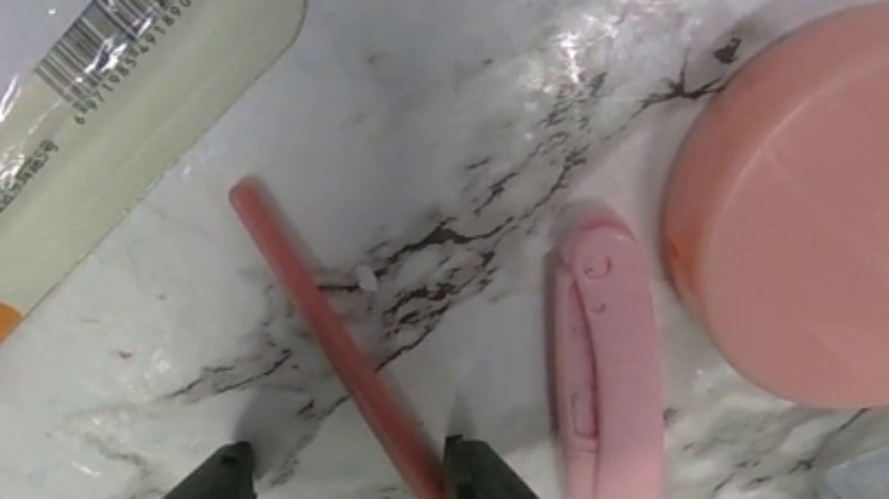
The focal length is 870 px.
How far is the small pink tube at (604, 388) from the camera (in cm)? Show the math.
Real span ≈ 1.8 cm
Edge pixels: (550, 392), (661, 384)
Span in the image = sqrt((661 - 550)^2 + (392 - 384)^2) = 111 px
Depth = focal length * real span / span in the image = 870 * 1.8 / 111 = 14.1 cm
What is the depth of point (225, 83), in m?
0.117
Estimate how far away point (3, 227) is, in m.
0.125
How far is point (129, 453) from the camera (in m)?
0.150
